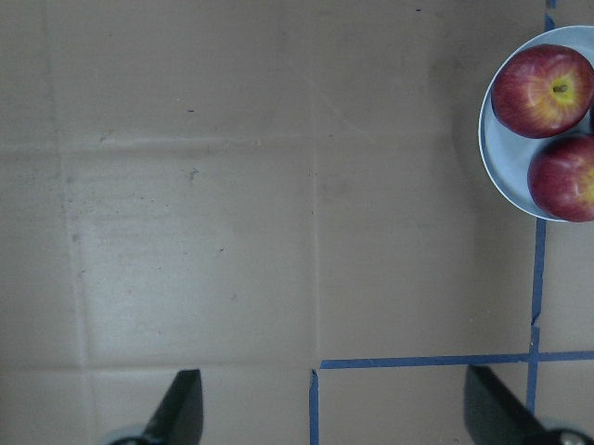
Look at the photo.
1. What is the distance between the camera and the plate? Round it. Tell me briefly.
42 cm from the camera.
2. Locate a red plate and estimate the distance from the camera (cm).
I can't tell, because I don't see any red plate.
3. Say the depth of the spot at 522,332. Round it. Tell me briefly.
Somewhere near 45 cm.
